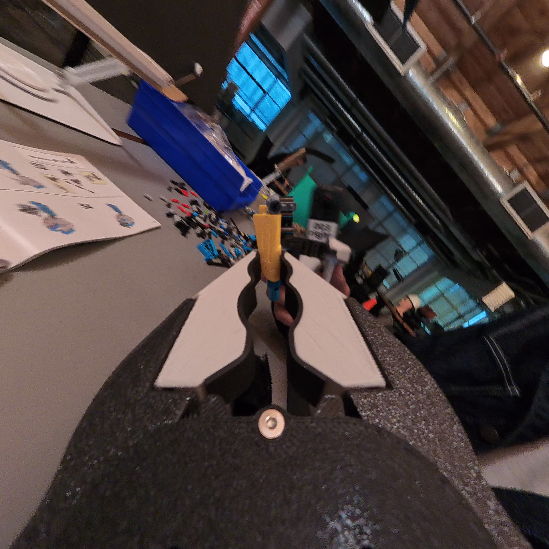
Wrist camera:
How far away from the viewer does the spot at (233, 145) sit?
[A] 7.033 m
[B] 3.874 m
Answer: B
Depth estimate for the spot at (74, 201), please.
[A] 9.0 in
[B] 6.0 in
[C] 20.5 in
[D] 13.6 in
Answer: A
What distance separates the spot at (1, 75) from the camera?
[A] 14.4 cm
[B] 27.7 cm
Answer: B
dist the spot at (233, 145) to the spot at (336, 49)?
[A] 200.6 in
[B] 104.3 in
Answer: B
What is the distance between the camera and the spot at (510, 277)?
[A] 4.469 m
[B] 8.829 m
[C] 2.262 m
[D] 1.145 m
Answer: A
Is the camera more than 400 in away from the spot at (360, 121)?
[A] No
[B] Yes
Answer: A
